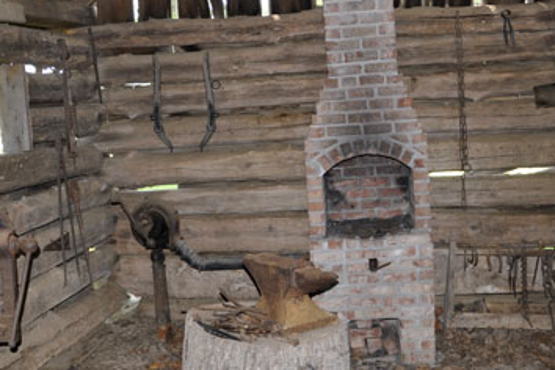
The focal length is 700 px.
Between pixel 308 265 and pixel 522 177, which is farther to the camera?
pixel 522 177

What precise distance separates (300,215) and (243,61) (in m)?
1.66

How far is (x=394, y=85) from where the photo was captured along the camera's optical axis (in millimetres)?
6001

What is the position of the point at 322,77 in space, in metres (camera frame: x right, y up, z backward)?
(0.45, 1.08, -7.09)

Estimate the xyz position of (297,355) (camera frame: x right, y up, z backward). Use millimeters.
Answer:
(124, -1067, -4396)

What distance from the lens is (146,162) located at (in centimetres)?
742

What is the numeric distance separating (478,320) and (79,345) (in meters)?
3.81

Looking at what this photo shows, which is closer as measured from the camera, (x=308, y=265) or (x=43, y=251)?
(x=308, y=265)

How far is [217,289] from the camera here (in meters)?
7.45

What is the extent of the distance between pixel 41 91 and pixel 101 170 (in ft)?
4.02

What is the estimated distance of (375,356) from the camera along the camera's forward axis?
6.27m

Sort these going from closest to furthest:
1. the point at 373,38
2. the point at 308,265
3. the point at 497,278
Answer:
the point at 308,265, the point at 373,38, the point at 497,278

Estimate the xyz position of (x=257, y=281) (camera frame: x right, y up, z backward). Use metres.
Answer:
(-0.13, -0.67, -4.85)

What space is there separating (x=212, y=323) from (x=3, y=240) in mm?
1432

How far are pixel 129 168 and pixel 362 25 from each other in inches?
116

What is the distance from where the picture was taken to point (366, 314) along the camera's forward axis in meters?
6.15

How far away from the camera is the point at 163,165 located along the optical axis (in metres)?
7.36

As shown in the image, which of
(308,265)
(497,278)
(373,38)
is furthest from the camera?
(497,278)

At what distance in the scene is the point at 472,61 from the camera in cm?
697

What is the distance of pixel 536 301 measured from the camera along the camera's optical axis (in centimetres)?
707

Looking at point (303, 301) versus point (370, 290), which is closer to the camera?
point (303, 301)

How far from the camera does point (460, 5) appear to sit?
23.2 feet

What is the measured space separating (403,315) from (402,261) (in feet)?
1.61
